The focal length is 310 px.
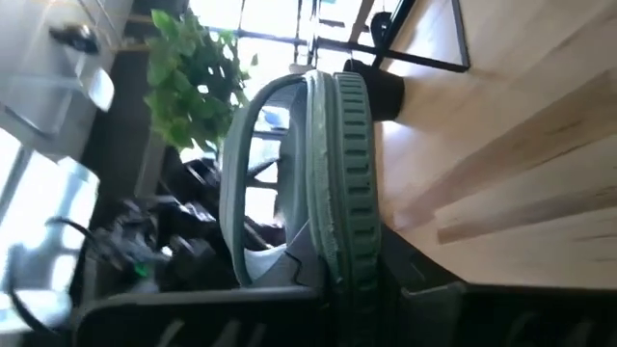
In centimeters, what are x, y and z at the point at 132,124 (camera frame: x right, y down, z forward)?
(-195.8, -53.7, 333.9)

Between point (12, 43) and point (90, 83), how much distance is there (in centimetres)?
91.7

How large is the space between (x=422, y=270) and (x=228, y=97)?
0.46 m

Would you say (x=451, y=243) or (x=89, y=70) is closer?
(x=451, y=243)

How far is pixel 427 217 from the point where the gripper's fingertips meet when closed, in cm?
35.3

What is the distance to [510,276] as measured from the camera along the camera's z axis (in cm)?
27.3

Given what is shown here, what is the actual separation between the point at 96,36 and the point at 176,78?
3.46 m

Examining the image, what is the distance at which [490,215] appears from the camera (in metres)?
0.31

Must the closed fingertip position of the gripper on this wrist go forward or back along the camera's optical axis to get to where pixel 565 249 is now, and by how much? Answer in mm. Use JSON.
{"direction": "forward", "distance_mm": 116}

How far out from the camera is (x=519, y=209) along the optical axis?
27.0 centimetres

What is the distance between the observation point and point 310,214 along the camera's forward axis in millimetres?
84

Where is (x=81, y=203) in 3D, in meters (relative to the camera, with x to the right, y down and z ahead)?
(-2.027, 0.253, 2.690)

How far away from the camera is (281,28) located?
169.51 inches

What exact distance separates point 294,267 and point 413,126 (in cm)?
47.3

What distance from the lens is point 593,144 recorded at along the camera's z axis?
211 mm

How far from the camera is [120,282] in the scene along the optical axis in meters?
0.25

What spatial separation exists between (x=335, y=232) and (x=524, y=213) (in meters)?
0.26

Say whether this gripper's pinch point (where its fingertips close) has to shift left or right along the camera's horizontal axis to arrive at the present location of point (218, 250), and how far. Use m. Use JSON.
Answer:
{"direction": "left", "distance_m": 0.108}

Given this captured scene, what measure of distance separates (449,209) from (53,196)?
9.426 feet

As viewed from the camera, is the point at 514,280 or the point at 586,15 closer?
the point at 586,15

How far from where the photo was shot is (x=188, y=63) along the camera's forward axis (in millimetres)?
428

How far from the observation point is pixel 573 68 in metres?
0.23

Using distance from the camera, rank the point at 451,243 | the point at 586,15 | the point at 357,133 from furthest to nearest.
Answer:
the point at 451,243
the point at 586,15
the point at 357,133

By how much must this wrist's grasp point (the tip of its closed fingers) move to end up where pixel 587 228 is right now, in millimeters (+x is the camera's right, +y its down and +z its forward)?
(175, 18, 101)

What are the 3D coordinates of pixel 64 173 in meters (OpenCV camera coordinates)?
(-1.967, -0.006, 2.428)

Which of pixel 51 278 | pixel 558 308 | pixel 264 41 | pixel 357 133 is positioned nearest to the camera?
pixel 558 308
